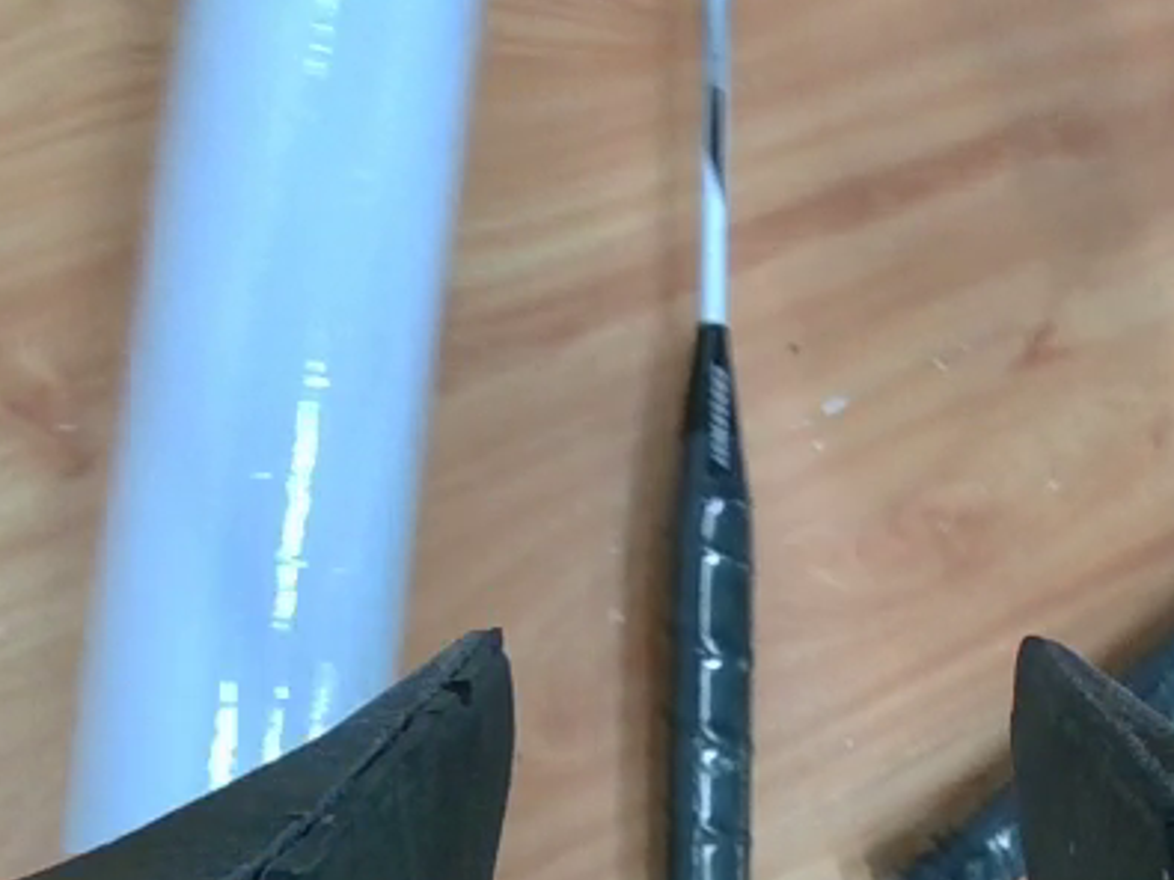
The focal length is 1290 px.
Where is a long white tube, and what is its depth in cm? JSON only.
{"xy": [325, 63], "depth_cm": 28.1}
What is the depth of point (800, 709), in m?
0.375
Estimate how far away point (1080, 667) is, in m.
0.132
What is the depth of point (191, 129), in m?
0.274
